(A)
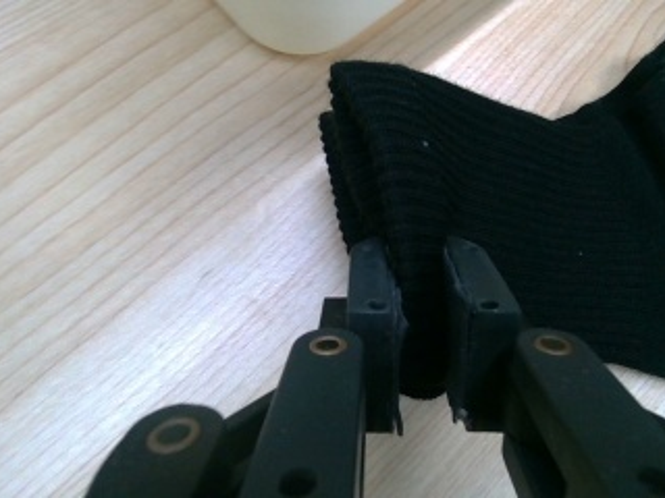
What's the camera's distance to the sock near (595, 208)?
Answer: 13.4 centimetres
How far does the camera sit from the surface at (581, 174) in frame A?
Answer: 13.8 centimetres
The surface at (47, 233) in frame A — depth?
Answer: 14.0 centimetres
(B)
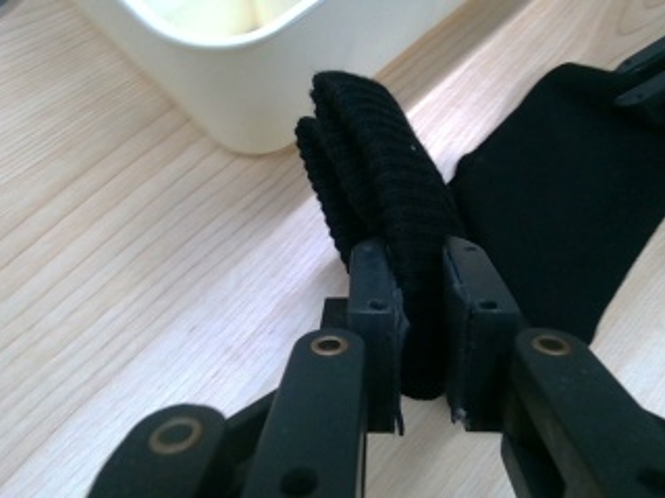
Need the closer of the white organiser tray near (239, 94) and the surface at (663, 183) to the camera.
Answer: the white organiser tray near (239, 94)
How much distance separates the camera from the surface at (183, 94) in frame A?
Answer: 15.2 centimetres
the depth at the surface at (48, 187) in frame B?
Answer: 19.8 centimetres
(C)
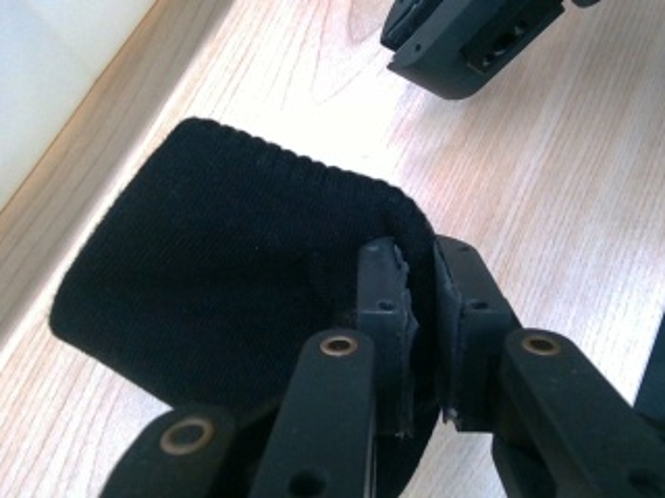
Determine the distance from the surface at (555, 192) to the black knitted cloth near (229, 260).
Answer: 11.3 centimetres
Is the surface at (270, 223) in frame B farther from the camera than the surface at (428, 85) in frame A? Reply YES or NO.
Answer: YES
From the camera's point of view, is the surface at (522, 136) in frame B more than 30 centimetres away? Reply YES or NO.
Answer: NO
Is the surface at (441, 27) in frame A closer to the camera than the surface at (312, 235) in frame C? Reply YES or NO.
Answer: NO
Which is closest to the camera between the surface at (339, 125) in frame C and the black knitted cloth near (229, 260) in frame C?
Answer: the black knitted cloth near (229, 260) in frame C
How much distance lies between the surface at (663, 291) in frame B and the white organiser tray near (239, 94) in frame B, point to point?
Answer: 19.2 centimetres
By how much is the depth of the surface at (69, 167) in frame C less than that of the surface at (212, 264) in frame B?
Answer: 3.1 centimetres
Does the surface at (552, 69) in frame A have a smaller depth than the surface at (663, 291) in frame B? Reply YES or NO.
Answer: YES
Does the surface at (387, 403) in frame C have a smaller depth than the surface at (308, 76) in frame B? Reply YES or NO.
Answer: YES
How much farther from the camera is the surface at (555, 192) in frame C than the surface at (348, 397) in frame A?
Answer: 8.6 centimetres
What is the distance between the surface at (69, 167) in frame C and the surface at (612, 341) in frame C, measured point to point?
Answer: 18.6 centimetres
